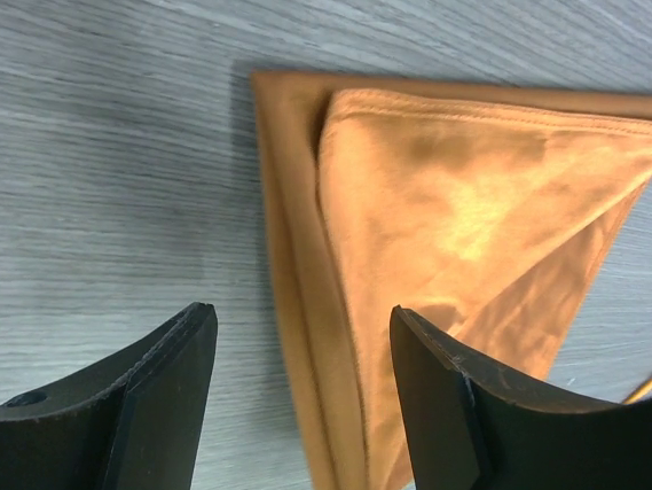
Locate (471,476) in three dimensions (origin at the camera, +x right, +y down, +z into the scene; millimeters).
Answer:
(25, 40, 77)

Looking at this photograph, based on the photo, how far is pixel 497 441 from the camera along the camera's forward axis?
0.067 meters

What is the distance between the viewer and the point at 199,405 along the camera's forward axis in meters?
0.126

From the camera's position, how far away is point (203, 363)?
13.1cm

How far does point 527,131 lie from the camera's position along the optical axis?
0.200 meters

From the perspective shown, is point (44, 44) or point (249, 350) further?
point (249, 350)

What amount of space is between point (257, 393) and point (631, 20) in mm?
236

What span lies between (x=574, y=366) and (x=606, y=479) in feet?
1.192

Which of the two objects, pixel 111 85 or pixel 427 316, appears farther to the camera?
pixel 427 316

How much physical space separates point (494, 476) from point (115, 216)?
12.3 centimetres

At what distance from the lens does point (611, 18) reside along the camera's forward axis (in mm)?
198

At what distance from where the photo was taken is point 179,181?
0.468ft

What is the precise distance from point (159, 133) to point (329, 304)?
91 millimetres

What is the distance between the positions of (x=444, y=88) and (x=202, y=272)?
0.113 meters

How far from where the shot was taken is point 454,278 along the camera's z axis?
229 millimetres

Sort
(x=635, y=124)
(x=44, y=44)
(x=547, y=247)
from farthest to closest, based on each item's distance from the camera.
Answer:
(x=547, y=247) → (x=635, y=124) → (x=44, y=44)

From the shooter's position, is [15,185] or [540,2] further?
[540,2]

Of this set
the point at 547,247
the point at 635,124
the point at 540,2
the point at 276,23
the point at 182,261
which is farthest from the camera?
the point at 547,247

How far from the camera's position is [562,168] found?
22.4 cm

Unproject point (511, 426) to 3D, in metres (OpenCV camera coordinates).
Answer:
(0.026, 0.025, 0.063)

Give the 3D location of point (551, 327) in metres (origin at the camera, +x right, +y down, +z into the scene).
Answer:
(0.152, 0.056, 0.304)

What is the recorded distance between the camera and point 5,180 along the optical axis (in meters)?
0.119

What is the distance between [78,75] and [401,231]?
13.1 cm
